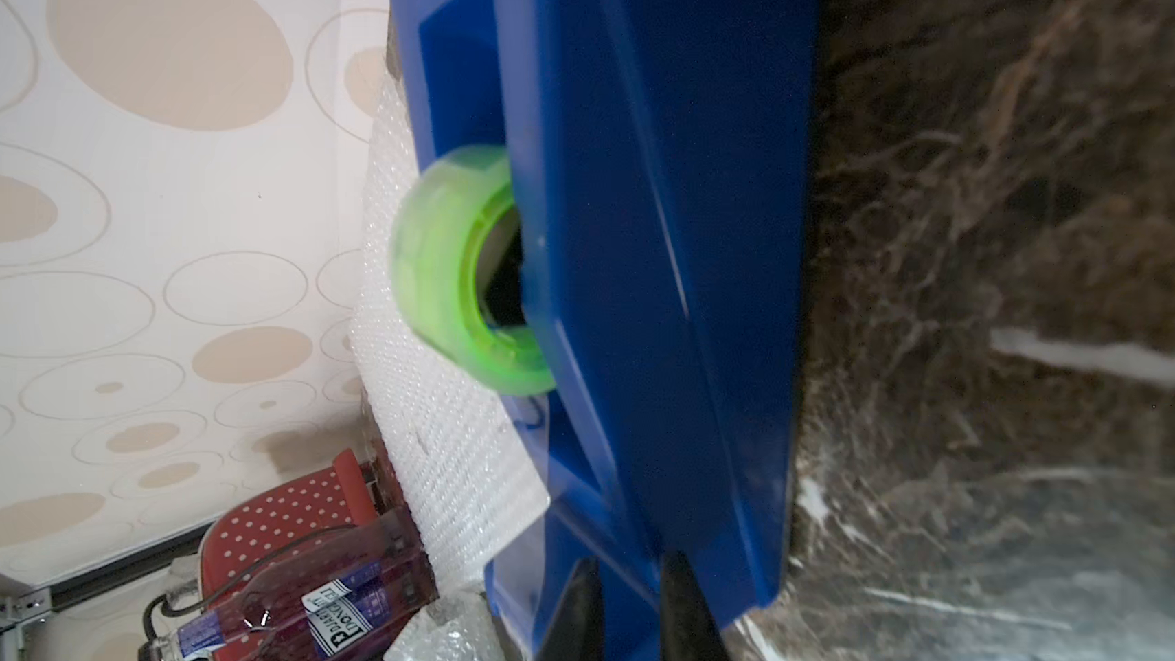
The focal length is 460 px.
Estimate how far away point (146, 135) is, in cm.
29.9
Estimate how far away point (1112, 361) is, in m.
0.073
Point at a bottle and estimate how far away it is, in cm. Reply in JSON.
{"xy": [337, 563], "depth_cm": 44.9}
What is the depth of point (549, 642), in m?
0.071
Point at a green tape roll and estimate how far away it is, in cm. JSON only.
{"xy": [461, 200], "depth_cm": 7.6}
